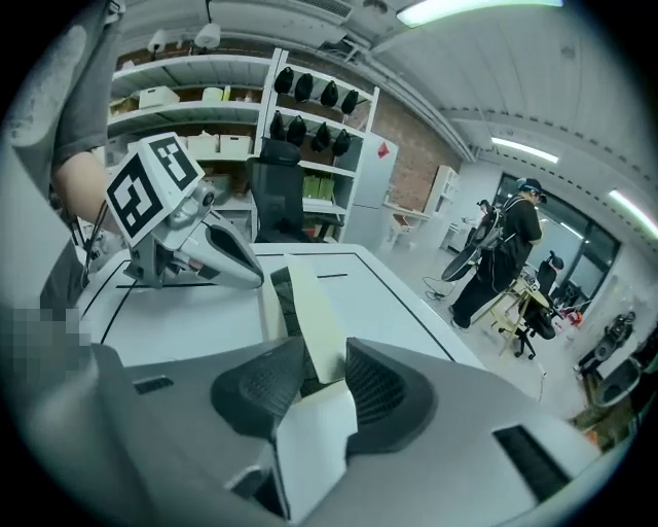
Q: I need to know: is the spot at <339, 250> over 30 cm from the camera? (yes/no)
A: yes
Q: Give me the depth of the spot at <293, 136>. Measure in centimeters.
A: 106.9 cm
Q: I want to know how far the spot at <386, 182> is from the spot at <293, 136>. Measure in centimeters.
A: 126.5 cm
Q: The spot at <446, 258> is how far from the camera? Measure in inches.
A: 116.8 in
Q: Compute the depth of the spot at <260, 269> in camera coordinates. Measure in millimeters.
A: 200 mm
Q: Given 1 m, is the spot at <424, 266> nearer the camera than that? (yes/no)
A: no
